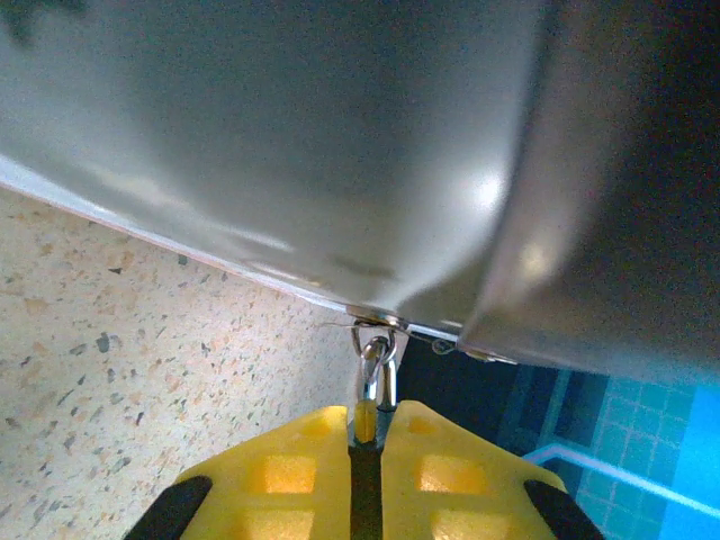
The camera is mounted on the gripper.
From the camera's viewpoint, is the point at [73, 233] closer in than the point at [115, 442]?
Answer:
Yes
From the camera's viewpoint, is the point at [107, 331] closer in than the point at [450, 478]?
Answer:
No
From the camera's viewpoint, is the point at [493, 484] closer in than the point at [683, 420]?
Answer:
Yes
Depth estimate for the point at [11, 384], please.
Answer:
75 mm
